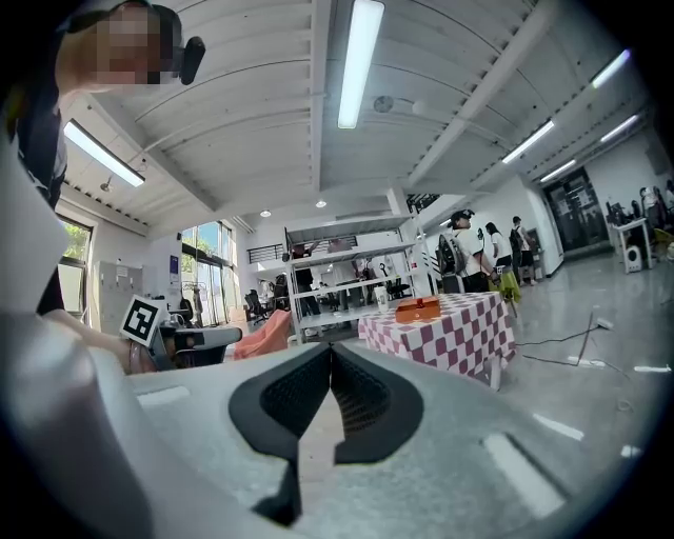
The spot at pixel 274,172 sits 2.19m from the camera.
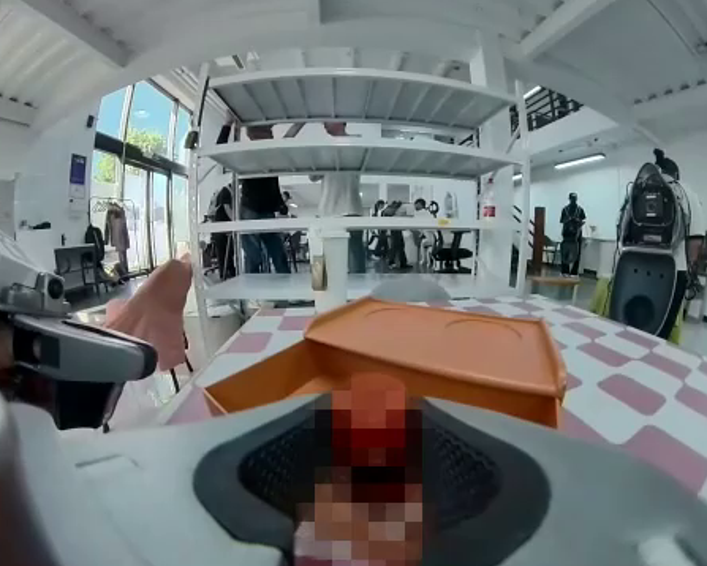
The spot at pixel 584,299 sits 2.17m from the camera.
